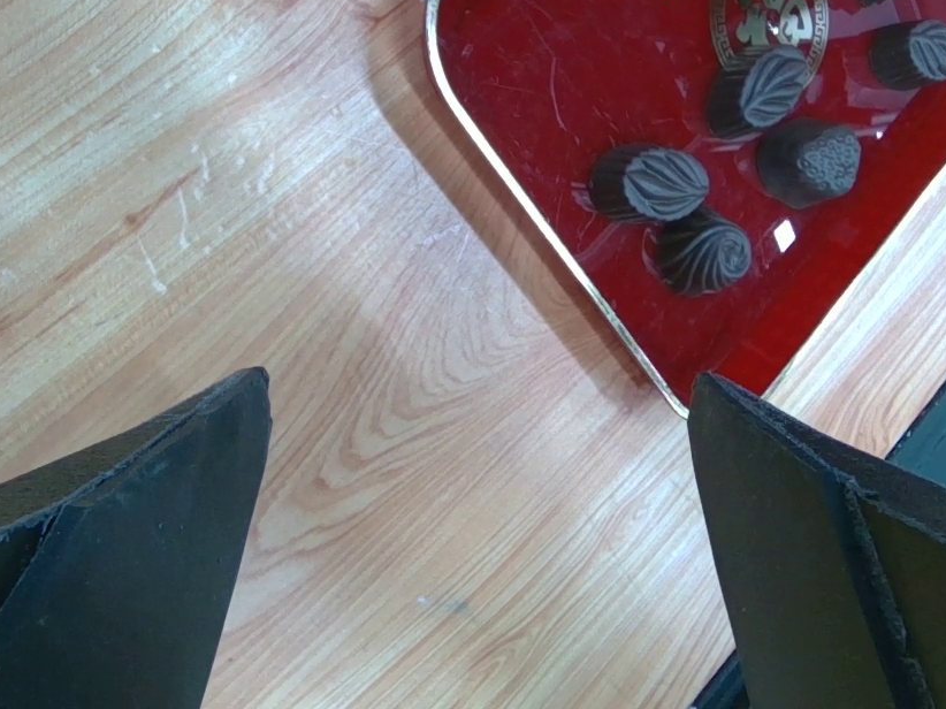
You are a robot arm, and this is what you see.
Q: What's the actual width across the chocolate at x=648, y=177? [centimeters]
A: about 2.1 centimetres
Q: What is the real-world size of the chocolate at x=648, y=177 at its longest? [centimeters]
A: about 3.6 centimetres
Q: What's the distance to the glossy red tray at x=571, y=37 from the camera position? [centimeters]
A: about 21.5 centimetres
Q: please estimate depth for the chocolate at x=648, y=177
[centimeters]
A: about 21.4 centimetres
